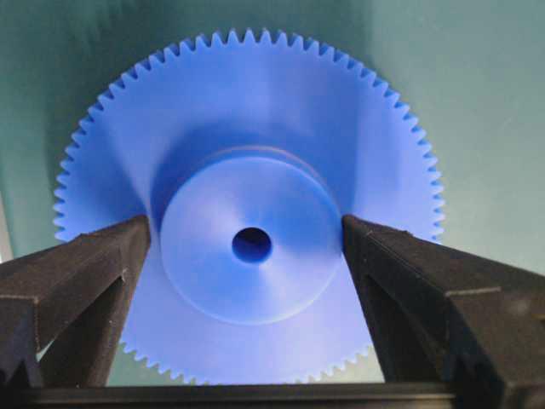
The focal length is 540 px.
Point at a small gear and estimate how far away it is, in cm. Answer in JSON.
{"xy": [249, 210], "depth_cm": 16.2}
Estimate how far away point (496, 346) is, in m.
0.09
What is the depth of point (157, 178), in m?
0.17
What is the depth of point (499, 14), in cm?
17.1
